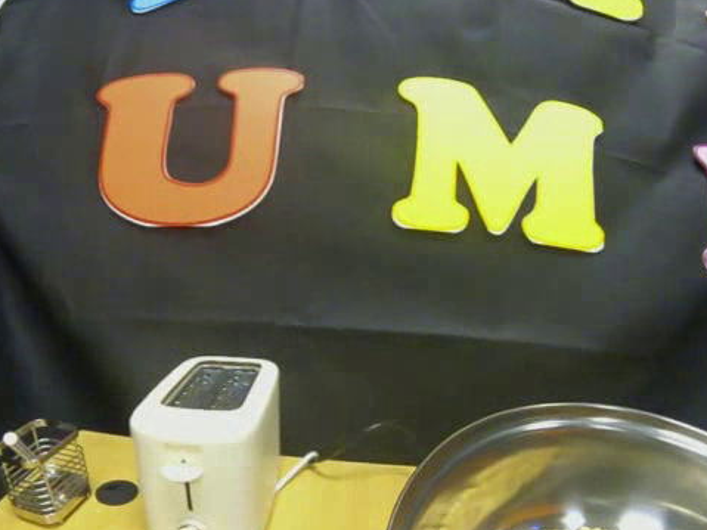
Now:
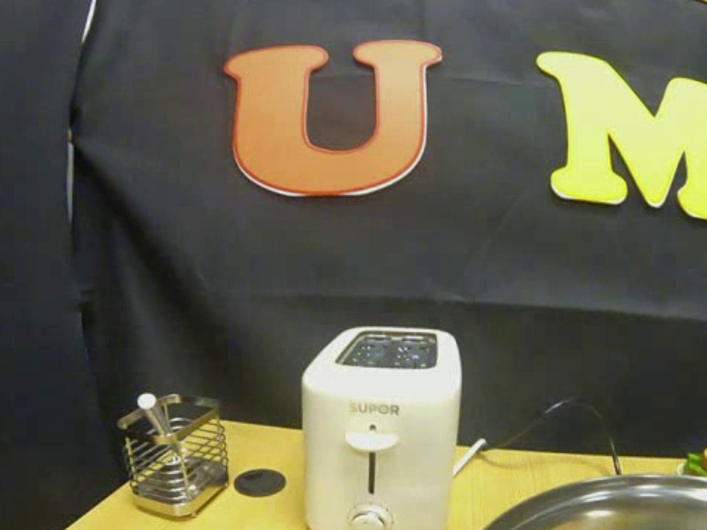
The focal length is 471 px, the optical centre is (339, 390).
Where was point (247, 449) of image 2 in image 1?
[108, 461]
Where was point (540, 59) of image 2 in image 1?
[403, 86]
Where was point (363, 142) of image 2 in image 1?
[217, 174]
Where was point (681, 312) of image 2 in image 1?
[515, 334]
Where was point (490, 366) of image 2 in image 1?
[326, 387]
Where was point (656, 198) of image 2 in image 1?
[498, 226]
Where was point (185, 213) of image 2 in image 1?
[54, 240]
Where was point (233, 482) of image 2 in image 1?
[95, 492]
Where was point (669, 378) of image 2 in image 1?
[501, 394]
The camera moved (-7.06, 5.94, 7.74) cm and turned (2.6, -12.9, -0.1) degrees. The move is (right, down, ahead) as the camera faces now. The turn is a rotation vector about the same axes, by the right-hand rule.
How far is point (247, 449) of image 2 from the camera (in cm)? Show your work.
In image 1: (108, 461)
Lens distortion: too large to triangulate
Estimated depth ~ 57.2 cm
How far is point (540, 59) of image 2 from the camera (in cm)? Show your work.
In image 1: (403, 86)
Lens distortion: too large to triangulate
Estimated depth ~ 48.3 cm
